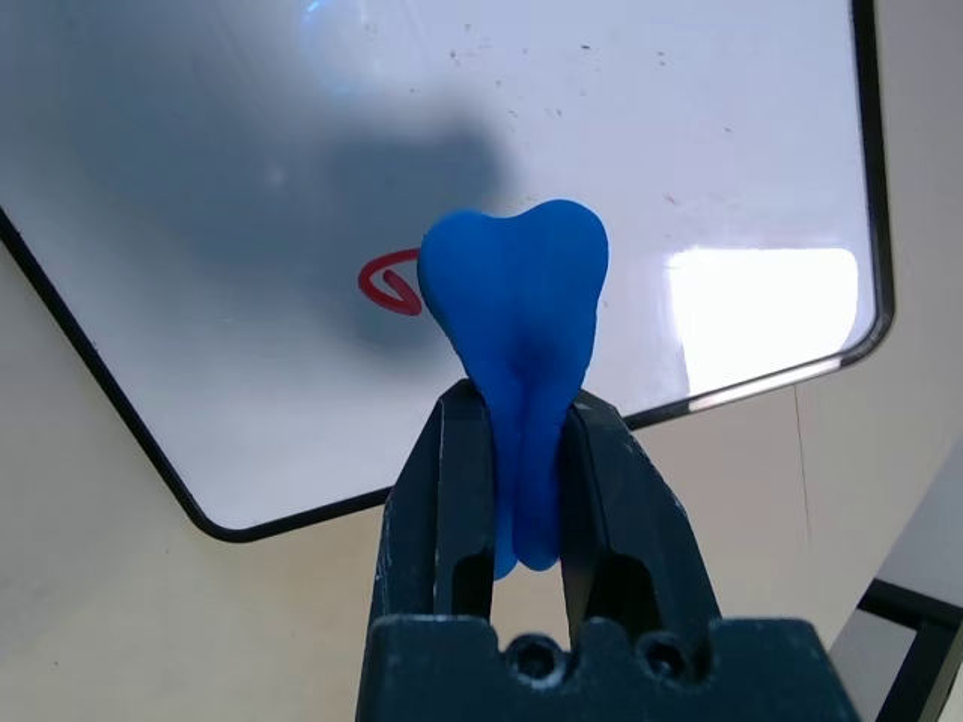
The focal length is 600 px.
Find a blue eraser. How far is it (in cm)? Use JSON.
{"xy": [509, 285], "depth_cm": 10.1}
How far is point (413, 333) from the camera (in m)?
0.168
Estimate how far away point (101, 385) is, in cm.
16.2
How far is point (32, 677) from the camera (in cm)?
15.5
